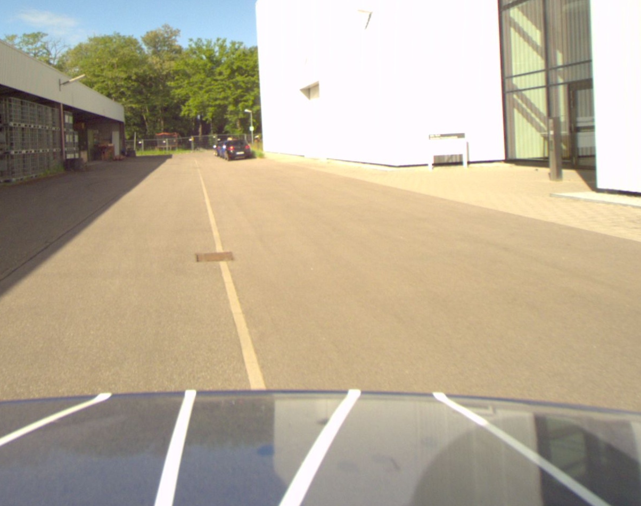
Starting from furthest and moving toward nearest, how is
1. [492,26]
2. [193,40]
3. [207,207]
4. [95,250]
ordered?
[193,40], [492,26], [207,207], [95,250]

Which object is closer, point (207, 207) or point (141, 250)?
point (141, 250)

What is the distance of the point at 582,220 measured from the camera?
8898 mm

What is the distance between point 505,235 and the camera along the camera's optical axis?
8.00 meters

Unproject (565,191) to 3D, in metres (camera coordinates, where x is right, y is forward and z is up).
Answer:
(5.09, 12.36, 1.50)

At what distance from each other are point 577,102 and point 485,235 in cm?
1377

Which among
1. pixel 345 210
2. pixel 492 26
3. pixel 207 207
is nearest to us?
pixel 345 210

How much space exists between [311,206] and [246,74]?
182ft

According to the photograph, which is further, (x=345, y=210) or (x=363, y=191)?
(x=363, y=191)

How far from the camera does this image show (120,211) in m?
10.8

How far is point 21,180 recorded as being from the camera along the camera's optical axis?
56.9 ft

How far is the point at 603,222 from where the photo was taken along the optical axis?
8.71 meters

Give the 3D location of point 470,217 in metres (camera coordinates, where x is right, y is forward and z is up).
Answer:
(2.42, 9.37, 0.68)

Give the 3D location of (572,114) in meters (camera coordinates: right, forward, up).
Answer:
(6.88, 15.66, 4.09)

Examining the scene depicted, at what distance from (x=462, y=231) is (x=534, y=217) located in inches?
60.1

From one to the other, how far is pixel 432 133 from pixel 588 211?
8292 mm

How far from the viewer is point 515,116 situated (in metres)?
18.7

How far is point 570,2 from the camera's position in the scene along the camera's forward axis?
1831 centimetres

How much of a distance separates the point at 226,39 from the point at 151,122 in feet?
61.1

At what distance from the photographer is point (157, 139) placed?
63.9m

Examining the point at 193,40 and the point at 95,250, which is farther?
the point at 193,40

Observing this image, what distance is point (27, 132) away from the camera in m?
17.9

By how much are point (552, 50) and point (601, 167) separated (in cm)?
1077
